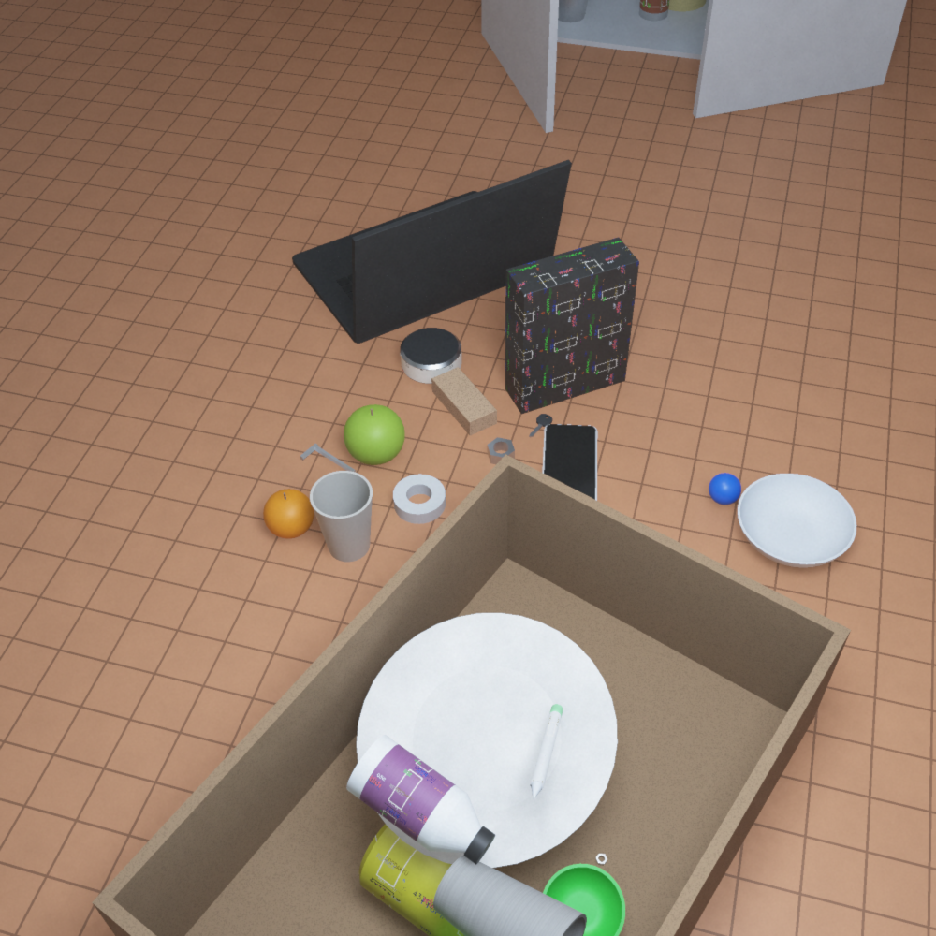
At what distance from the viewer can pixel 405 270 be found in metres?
1.544

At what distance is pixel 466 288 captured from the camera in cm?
165.1

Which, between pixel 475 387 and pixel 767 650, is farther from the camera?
pixel 475 387

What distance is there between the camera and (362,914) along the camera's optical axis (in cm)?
108.3

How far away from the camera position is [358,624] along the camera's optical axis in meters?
1.102

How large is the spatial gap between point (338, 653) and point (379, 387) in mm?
559

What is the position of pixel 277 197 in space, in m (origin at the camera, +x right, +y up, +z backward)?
(-0.312, 0.442, -1.860)

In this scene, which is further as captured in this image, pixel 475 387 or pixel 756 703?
pixel 475 387

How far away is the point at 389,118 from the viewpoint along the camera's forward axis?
79.26 inches

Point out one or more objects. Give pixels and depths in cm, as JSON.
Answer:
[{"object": "bowl", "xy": [590, 898], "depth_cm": 107.7}]

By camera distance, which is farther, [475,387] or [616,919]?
[475,387]

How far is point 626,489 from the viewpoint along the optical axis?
143.3cm

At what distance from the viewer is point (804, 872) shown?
3.626 feet

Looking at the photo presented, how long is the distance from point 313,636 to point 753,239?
952mm

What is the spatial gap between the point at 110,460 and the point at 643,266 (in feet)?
2.713

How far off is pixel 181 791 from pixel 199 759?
0.125 feet

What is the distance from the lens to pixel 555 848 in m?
1.123

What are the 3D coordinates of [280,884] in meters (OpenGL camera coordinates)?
(-0.182, -0.405, -1.103)
